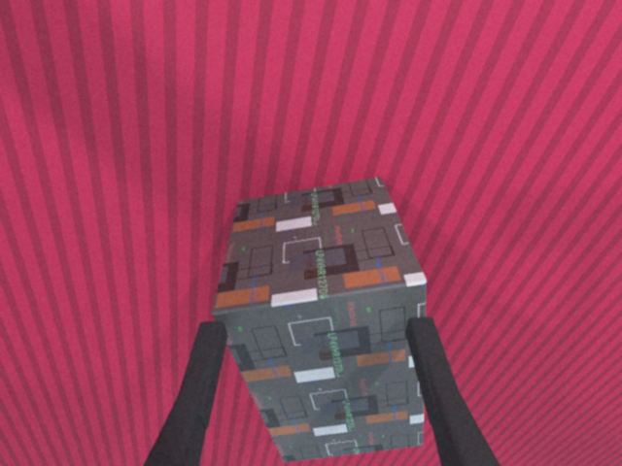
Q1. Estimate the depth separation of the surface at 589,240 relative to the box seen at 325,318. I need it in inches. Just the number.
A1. 3.9

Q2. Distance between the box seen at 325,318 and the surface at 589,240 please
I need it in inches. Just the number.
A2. 8.3

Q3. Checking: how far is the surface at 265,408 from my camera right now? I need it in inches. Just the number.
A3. 7.5

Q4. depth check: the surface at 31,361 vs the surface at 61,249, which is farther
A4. surface at 31,361

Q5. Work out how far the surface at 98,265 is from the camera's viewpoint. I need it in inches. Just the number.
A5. 9.7

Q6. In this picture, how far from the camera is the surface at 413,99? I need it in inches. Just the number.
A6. 7.5

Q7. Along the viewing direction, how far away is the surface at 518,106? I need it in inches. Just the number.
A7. 7.7

